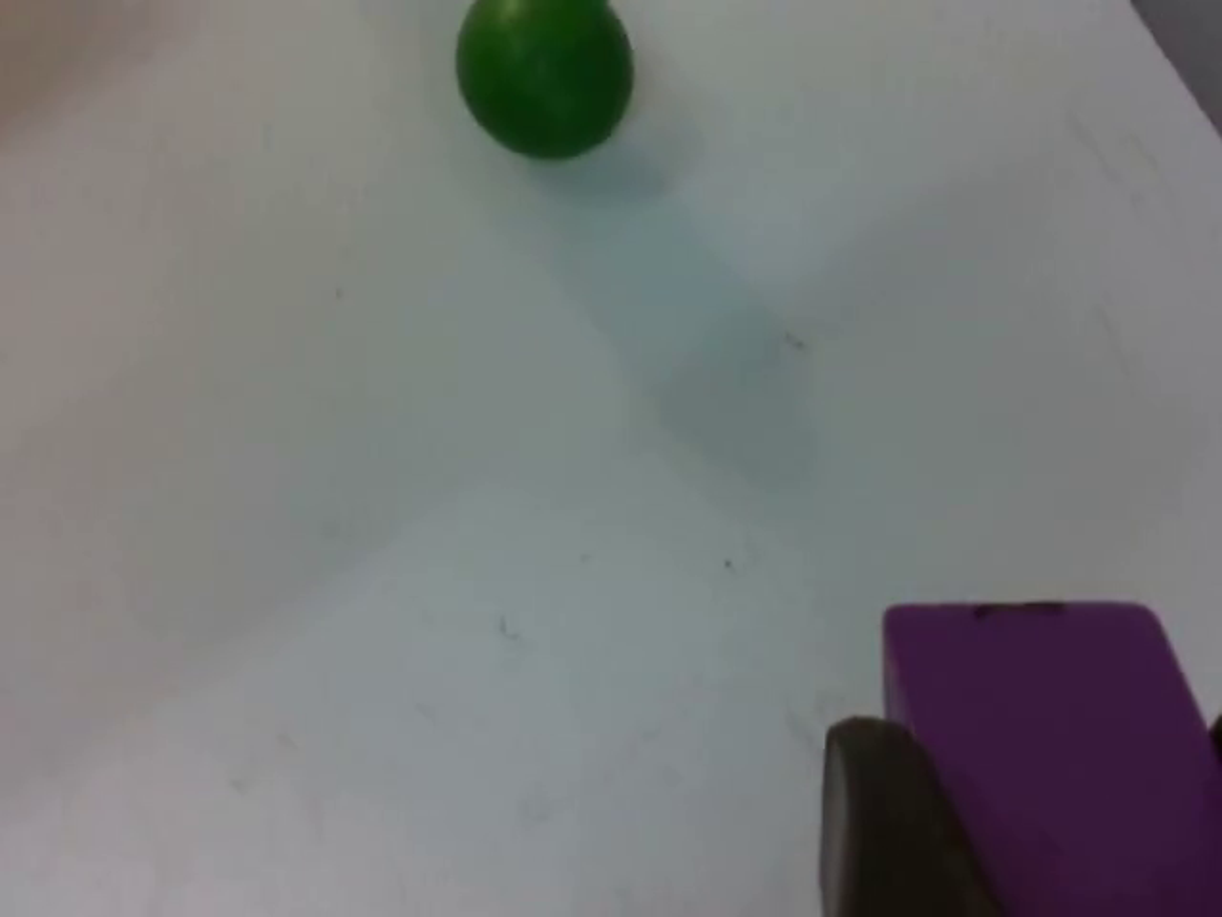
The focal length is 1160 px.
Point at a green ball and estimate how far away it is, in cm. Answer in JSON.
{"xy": [545, 71], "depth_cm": 28.0}
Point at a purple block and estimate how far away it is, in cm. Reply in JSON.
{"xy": [1039, 747], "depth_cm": 11.1}
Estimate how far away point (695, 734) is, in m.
0.31
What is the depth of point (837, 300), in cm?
32.3
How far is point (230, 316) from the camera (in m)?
0.30
